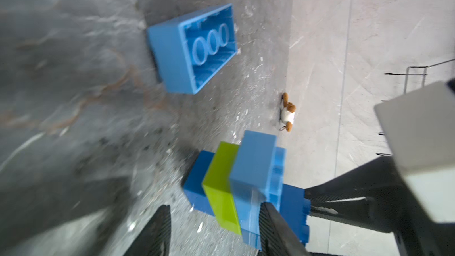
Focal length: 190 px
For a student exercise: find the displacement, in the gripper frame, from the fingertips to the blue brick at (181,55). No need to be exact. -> For the jaws to reach the blue brick at (181,55), they need to travel 0.02 metres left, 0.07 metres up and 0.03 metres forward.
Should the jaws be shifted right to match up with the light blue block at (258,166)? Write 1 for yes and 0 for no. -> 1
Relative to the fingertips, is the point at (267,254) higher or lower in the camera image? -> The point at (267,254) is lower in the camera image.
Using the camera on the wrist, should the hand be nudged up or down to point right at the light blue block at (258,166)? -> In the camera picture, the jaws need to travel toward the light blue block at (258,166) by going up.
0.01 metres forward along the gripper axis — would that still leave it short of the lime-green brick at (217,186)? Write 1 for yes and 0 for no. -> 1
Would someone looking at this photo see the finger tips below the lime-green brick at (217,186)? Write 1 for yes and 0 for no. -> 1.
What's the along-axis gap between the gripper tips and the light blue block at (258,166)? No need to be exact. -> The forward distance from the fingertips along the approach axis to the light blue block at (258,166) is 0.02 metres.
